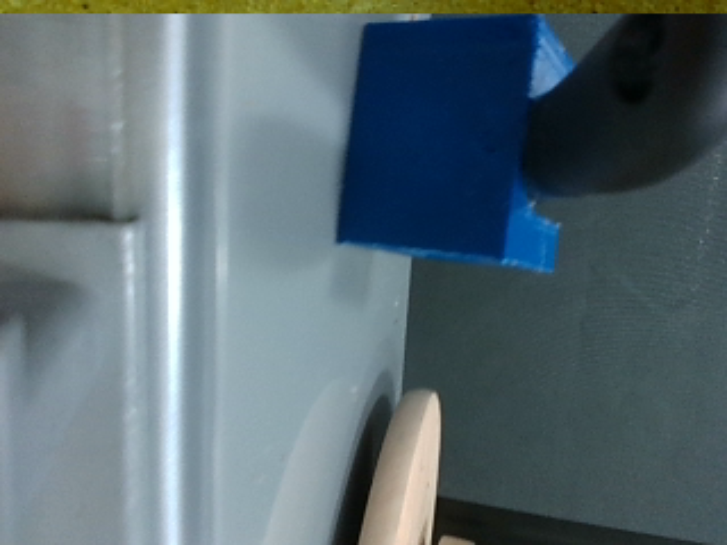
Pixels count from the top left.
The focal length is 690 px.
Q: Can you tell how much farther the camera is from pixel (x=498, y=428) than from pixel (x=276, y=459)? Roughly is fine.
A: 305 millimetres
Q: Pixel (x=550, y=182) to pixel (x=294, y=478), how far? Roughly is fine.
A: 80 millimetres
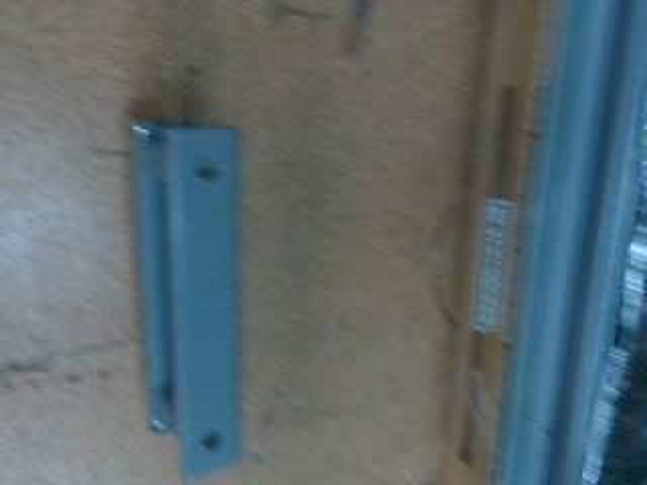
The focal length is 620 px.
Q: Pixel (x=140, y=310) to pixel (x=344, y=318), how far? Roughly is fine.
A: 102 millimetres
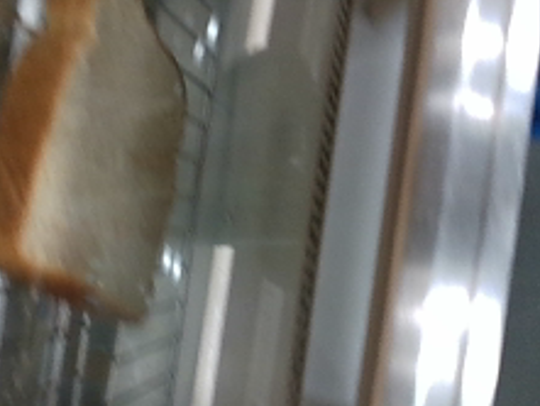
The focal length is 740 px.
Q: Pixel (x=494, y=81) to pixel (x=401, y=194), how far? Roughly is fine.
A: 25 millimetres
